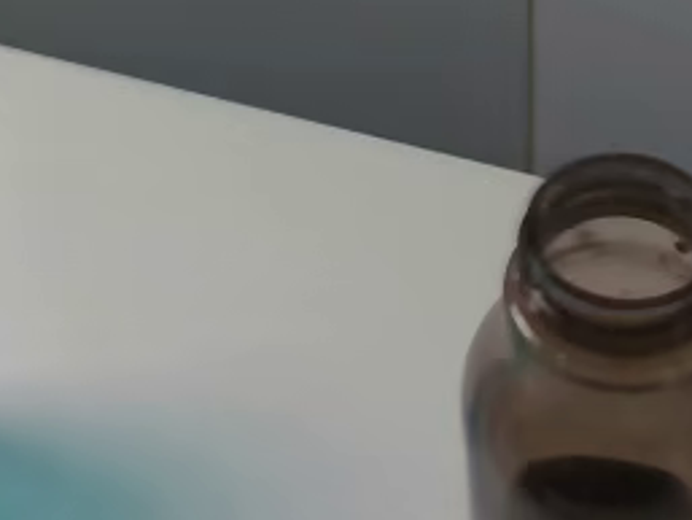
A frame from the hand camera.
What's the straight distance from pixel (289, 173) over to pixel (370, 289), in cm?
6.4
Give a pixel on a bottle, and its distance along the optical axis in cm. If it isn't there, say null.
(612, 486), 35.1 cm
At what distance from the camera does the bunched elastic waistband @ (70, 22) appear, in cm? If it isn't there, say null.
null
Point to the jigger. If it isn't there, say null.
null
